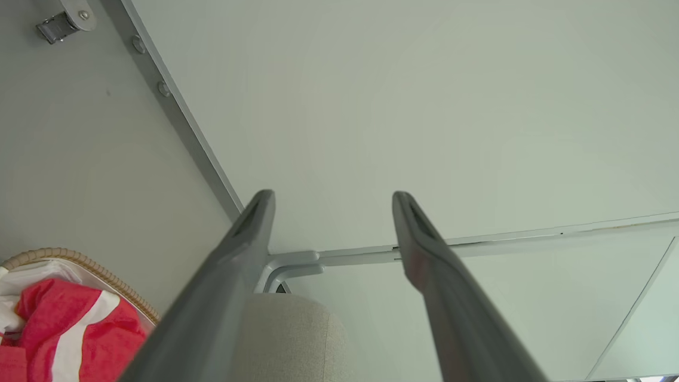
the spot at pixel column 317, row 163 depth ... 0.737 m
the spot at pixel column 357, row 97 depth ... 0.641 m
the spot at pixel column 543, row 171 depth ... 0.707 m
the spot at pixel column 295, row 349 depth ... 0.571 m
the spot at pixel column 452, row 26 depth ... 0.551 m
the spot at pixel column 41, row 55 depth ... 0.446 m
